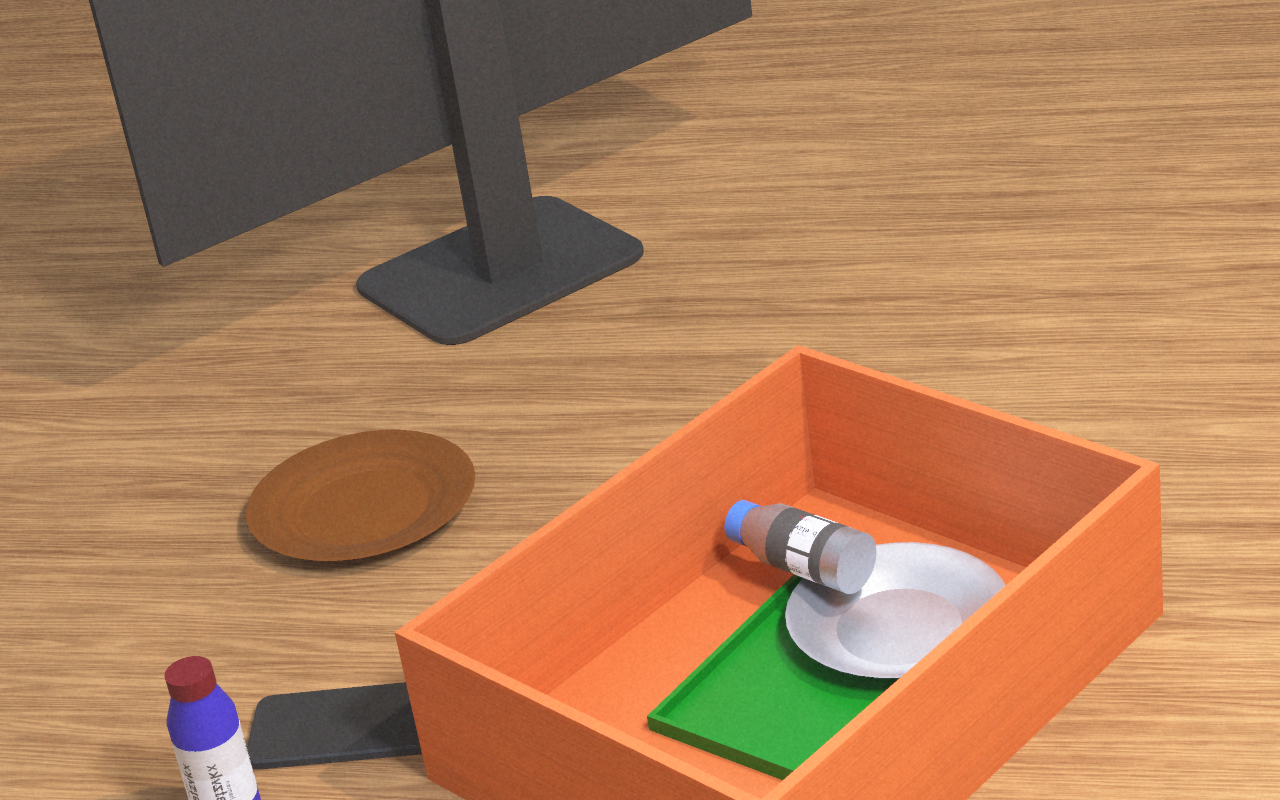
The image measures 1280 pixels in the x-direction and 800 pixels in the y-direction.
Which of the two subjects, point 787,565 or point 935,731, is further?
point 787,565

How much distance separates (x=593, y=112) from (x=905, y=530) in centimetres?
81.9

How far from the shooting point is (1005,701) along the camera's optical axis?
1.49 meters

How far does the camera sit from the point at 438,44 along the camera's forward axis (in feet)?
6.60

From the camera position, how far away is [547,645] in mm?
1612

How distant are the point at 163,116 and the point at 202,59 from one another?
0.05 meters

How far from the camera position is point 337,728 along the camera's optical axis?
161.6 centimetres

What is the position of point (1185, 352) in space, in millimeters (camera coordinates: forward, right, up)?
(1893, 426, 37)

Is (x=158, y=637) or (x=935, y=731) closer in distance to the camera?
(x=935, y=731)

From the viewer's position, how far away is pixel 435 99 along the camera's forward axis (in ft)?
6.70

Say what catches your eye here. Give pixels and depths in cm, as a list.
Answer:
- plate (891, 609): 164.5 cm

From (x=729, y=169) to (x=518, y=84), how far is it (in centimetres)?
26.7

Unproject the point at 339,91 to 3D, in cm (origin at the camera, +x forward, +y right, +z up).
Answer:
(198.4, -24.6, 25.2)

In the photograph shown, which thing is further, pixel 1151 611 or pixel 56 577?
pixel 56 577

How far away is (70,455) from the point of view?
1.98 meters

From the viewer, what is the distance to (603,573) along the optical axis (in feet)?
5.37

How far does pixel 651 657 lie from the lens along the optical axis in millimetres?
1646

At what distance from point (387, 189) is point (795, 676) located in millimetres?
892
